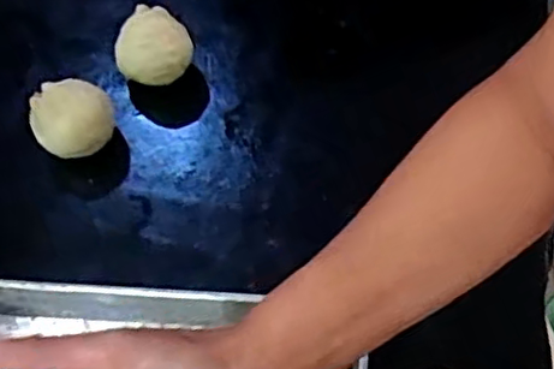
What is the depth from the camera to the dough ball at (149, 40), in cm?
76.4
